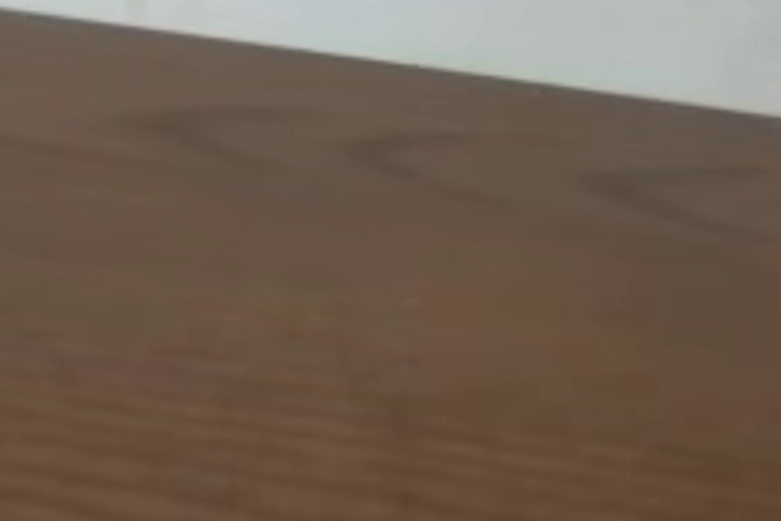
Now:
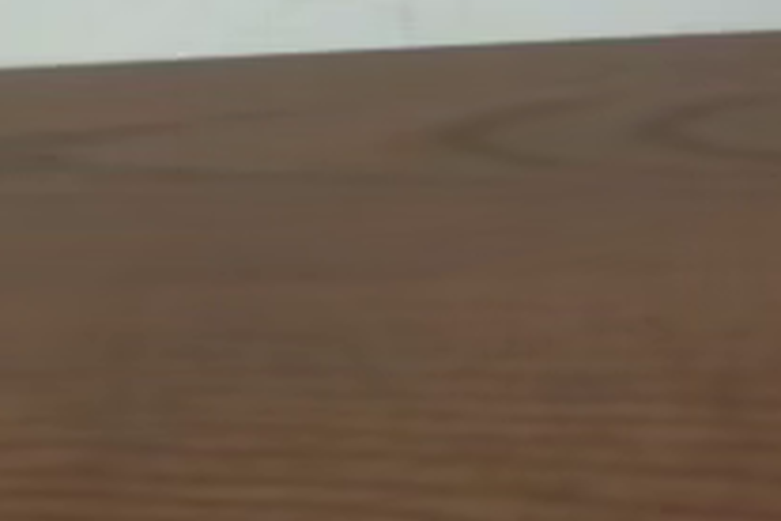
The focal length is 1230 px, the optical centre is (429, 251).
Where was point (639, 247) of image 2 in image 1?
[337, 264]
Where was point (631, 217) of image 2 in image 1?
[333, 234]
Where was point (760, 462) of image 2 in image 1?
[423, 488]
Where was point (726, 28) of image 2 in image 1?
[448, 66]
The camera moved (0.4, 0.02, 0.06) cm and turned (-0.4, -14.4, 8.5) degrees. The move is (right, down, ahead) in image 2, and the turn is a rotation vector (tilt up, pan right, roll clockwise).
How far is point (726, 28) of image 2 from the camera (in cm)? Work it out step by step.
Same point in image 1: (448, 66)
Lens distortion: small
Without the rotation = (448, 66) rotated by (0.4, 14.4, -8.5) degrees = (734, 27)
Shift in x = 734 - 726 = 8 px, too small to triangulate
Estimated depth ~ 59.8 cm
